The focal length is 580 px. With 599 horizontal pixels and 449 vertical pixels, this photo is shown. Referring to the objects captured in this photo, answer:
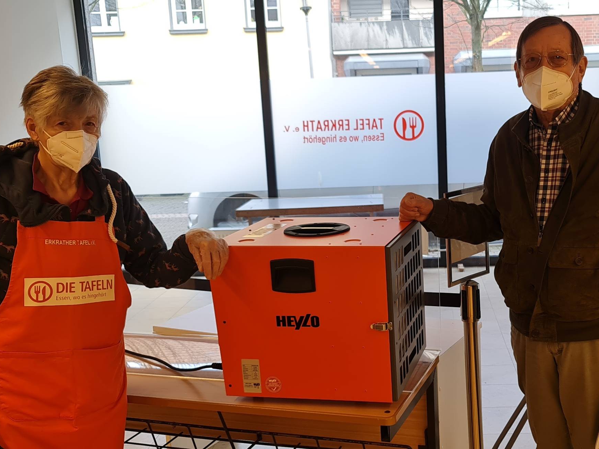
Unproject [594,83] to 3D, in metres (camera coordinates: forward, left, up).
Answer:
(4.74, -2.37, 1.13)

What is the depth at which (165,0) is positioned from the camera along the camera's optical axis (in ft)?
16.3

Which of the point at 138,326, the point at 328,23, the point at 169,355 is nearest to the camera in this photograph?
the point at 169,355

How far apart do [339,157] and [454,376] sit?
142 inches

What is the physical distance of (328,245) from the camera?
104cm

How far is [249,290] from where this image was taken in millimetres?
1089

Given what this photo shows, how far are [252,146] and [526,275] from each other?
397 centimetres

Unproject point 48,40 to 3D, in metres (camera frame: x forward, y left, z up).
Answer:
(4.57, 2.01, 1.47)

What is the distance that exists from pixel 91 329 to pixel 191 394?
0.27 meters

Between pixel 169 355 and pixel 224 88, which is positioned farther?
pixel 224 88

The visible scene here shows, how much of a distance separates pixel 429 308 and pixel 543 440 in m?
0.44

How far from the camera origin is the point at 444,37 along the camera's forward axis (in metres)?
4.71

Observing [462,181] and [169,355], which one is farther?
[462,181]

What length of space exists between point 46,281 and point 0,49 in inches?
136

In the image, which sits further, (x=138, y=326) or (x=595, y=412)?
(x=138, y=326)

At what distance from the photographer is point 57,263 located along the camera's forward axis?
1095 millimetres

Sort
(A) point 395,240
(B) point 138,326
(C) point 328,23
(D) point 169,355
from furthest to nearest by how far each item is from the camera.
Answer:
1. (C) point 328,23
2. (B) point 138,326
3. (D) point 169,355
4. (A) point 395,240

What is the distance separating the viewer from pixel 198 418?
1364mm

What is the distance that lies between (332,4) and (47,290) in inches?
169

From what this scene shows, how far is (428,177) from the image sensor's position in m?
4.97

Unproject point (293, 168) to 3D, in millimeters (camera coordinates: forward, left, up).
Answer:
(5107, 52, 498)

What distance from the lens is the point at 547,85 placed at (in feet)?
4.12

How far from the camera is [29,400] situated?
3.59 ft
